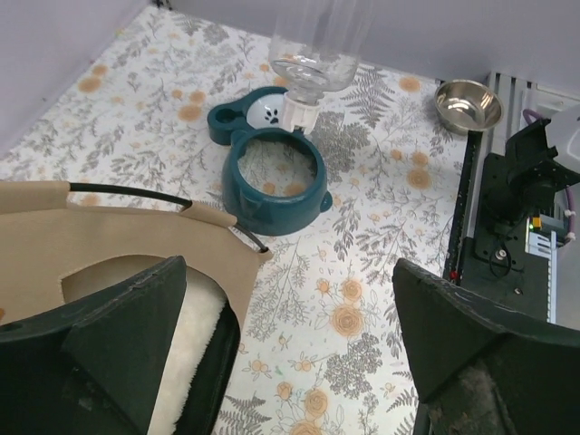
How far off is the pillow at <186, 353> from whoever took this picture?
Options: 35.5 centimetres | 60.8 centimetres

35.5 centimetres

closer one? point <271, 288> / point <457, 387>
Options: point <457, 387> | point <271, 288>

point <457, 387>

How far from the pillow at <186, 353> is point <134, 110>?
Options: 45.4 centimetres | 25.4 centimetres

45.4 centimetres

How far back from the lens is point <207, 410>?
Options: 58.9 centimetres | 36.4 centimetres

36.4 centimetres

Which is closer to where the photo was taken from, point <134, 110> or point <417, 352>?
Options: point <417, 352> | point <134, 110>

point <417, 352>

